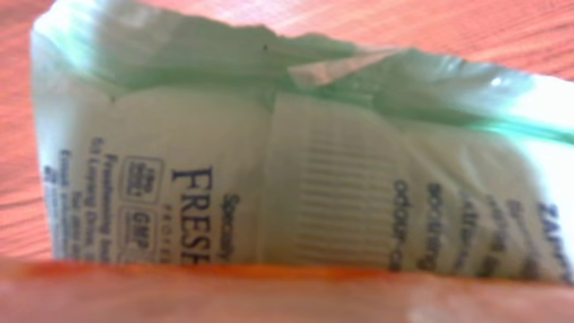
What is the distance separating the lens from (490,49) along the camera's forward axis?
0.618ft

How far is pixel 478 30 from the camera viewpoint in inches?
7.27

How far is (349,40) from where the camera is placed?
177 mm

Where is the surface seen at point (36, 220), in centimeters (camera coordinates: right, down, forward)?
(-15.4, 3.5, 17.7)

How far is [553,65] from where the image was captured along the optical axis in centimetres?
19.6

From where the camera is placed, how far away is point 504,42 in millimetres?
188

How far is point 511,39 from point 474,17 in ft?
0.101

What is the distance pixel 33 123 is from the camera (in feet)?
0.537

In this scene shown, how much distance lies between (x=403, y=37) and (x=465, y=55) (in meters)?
0.045

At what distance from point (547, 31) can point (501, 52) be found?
3.3 cm

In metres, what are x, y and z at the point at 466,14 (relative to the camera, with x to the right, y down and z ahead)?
(0.113, -0.093, 0.181)

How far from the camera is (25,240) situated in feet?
0.586

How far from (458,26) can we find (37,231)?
0.961ft

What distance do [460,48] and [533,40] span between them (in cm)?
5.2

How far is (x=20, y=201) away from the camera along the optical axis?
0.568ft

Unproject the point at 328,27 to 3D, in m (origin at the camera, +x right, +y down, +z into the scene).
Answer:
(0.024, -0.081, 0.174)

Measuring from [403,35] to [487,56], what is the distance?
61mm

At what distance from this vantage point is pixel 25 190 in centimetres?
17.2
